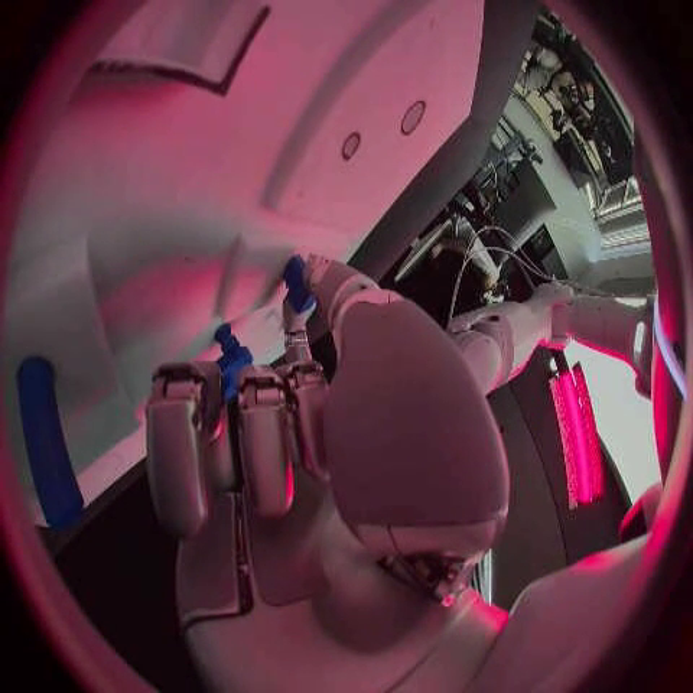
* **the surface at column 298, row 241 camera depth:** 0.117 meters
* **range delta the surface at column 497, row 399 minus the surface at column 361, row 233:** 1.688 meters
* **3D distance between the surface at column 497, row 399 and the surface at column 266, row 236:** 2.675 meters
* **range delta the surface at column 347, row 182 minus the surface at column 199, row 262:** 0.030 meters
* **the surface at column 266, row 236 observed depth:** 0.092 meters
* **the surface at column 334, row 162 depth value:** 0.080 meters
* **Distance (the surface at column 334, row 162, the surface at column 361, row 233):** 0.111 meters
